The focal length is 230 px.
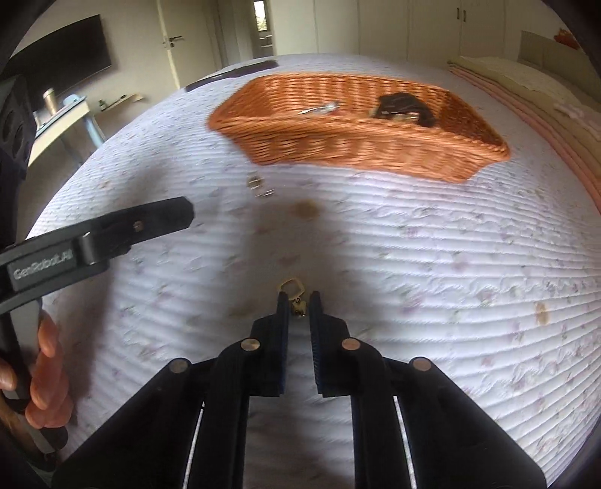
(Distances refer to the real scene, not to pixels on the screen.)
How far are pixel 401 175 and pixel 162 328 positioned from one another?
0.233 meters

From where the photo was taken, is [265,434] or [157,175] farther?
[157,175]

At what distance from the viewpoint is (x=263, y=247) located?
0.156 meters

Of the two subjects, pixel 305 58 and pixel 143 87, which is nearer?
pixel 305 58

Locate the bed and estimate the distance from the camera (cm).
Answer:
(432, 263), 13.7 cm

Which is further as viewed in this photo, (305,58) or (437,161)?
(305,58)

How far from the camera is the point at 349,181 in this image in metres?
0.196

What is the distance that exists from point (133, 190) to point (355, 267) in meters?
0.262

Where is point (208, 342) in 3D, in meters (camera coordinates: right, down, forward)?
(-0.052, 0.056, 0.117)

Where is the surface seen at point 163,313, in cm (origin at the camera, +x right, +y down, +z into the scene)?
(-8.9, 4.5, 12.8)

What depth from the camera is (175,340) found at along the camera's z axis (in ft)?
0.384

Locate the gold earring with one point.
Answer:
(293, 292)

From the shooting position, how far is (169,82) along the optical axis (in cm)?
150.8

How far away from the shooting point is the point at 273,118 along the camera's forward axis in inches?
6.10

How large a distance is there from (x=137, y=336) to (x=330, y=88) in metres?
0.348

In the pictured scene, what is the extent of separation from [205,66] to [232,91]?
2.343 metres

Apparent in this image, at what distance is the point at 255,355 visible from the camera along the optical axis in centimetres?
7.2

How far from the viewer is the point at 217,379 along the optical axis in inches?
2.32

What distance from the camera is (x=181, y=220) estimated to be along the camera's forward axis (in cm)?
11.5
